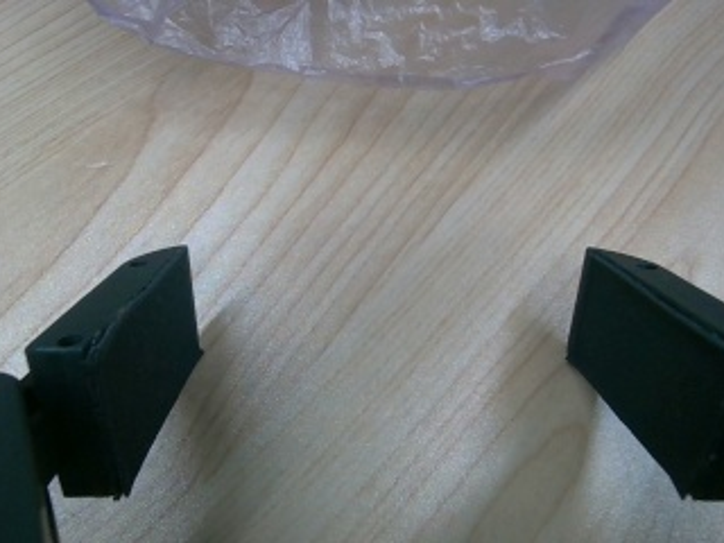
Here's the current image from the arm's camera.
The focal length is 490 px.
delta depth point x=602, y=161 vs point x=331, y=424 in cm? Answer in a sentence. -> The depth of point x=602, y=161 minus the depth of point x=331, y=424 comes out to 3.1 centimeters.
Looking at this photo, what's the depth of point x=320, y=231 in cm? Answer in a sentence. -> In camera coordinates, point x=320, y=231 has a depth of 11.8 centimeters.
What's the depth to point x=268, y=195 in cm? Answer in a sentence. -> Measured from the camera, point x=268, y=195 is 12.1 centimeters away.
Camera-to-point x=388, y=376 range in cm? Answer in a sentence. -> The distance between the camera and point x=388, y=376 comes out to 10.3 centimeters.
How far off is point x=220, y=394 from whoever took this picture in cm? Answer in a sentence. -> Judging by eye, point x=220, y=394 is 10.0 centimeters from the camera.
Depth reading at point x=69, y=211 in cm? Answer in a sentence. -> Point x=69, y=211 appears at a camera distance of 11.7 centimeters.
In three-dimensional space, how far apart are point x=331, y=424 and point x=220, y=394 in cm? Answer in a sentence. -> The direct distance between point x=331, y=424 and point x=220, y=394 works out to 2.4 centimeters.
